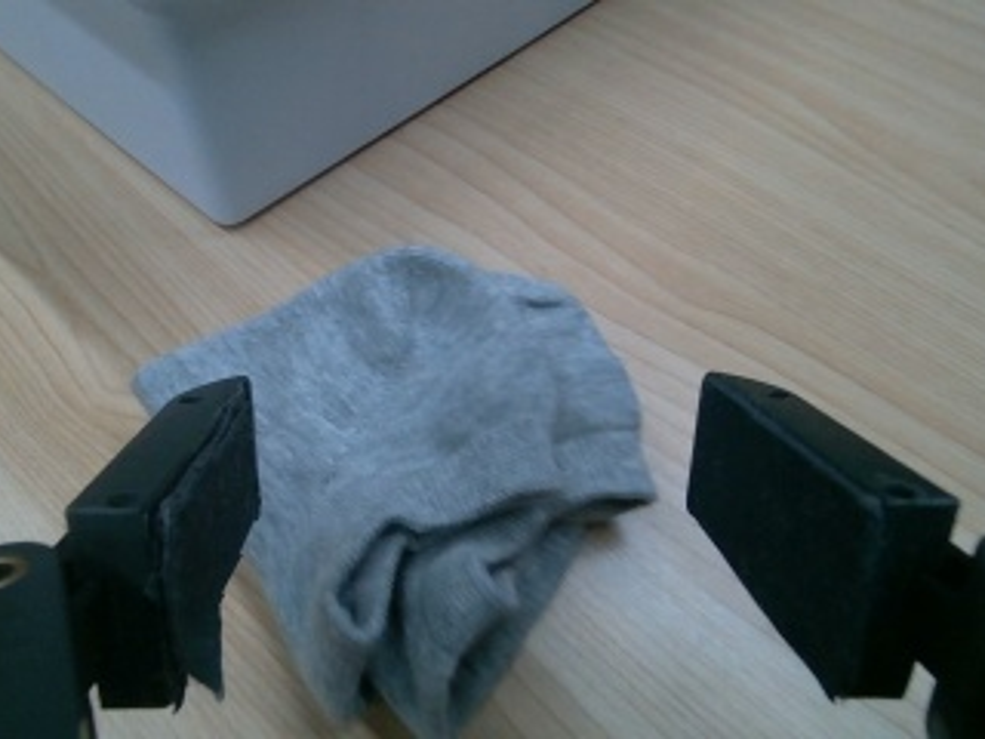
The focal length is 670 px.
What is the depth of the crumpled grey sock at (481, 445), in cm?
14.0
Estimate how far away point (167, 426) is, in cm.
8.2
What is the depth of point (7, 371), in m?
0.173
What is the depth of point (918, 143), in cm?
23.1
